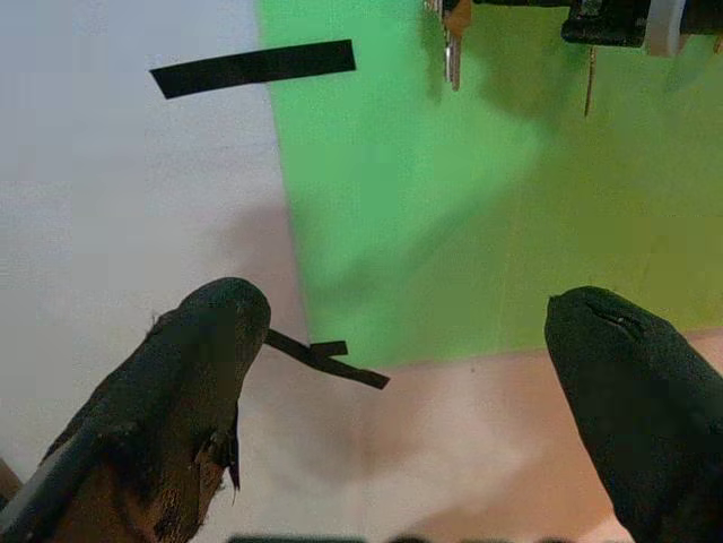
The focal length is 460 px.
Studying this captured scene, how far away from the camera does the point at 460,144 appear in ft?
0.962

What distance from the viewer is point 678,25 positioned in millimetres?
163

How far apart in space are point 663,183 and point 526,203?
0.101m

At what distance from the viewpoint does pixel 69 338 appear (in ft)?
1.125

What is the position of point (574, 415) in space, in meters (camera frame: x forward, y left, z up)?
(0.087, -0.039, -0.027)

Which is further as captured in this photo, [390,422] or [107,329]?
[390,422]

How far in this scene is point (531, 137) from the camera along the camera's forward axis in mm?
296

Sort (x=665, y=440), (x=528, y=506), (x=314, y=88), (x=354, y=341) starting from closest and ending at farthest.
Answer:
(x=665, y=440), (x=314, y=88), (x=354, y=341), (x=528, y=506)

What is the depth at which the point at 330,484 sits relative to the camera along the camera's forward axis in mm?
471

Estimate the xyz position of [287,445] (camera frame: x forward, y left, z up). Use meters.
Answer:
(0.430, 0.074, -0.161)

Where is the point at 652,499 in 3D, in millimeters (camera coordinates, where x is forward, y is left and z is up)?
(66, -41, -32)

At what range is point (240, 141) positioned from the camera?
278mm

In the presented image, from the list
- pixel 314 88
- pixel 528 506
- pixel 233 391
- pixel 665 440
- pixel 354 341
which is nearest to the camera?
pixel 665 440

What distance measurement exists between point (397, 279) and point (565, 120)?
0.507 feet

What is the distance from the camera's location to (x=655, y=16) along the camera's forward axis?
6.46 inches

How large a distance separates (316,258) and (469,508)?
0.376 m

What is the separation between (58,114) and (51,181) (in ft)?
0.140

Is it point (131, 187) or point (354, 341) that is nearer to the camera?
point (131, 187)

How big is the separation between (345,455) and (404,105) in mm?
328

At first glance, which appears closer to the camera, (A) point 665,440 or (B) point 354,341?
(A) point 665,440

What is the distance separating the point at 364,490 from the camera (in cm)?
48.3

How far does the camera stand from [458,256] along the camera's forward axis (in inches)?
13.41

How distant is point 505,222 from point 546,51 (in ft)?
0.367
